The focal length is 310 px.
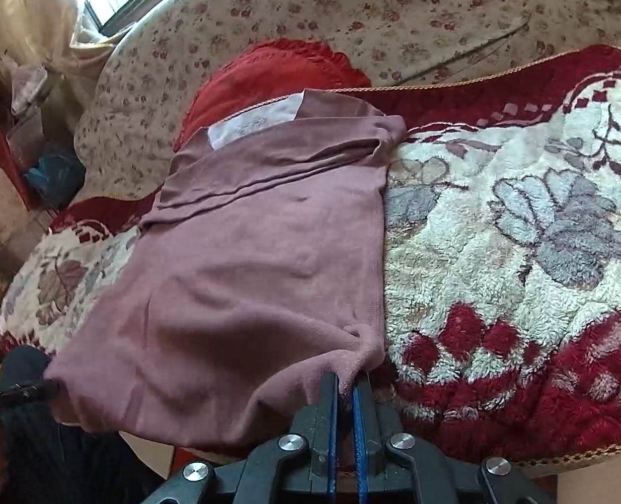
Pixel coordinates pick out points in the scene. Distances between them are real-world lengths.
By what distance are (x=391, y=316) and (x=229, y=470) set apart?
155 millimetres

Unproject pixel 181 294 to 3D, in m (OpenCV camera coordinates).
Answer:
(-0.129, 0.038, 0.283)

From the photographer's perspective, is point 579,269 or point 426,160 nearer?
point 579,269

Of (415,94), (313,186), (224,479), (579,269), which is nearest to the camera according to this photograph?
(224,479)

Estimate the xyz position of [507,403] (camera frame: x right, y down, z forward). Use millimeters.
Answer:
(118, 87, 139)

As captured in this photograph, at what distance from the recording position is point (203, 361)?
0.239 metres

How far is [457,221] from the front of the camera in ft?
0.740

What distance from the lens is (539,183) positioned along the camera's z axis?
8.55 inches

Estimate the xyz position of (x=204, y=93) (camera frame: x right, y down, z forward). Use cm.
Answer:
(-21.7, -33.0, 53.9)

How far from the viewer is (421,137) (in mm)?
375

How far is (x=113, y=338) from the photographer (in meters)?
0.300

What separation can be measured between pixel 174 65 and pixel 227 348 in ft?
2.479

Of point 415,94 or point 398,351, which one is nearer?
point 398,351

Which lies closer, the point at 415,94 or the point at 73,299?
the point at 415,94

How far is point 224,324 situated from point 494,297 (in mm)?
195

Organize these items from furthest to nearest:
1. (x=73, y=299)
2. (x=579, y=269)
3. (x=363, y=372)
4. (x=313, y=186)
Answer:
(x=73, y=299) > (x=313, y=186) > (x=579, y=269) > (x=363, y=372)

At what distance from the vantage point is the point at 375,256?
22.9 centimetres

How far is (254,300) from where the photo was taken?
0.243 meters

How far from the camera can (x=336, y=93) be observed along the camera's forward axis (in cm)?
43.2

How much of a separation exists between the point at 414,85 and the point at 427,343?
1.593 ft

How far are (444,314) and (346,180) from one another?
183 millimetres

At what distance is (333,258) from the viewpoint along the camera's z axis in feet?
0.820

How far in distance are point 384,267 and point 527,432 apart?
156 mm
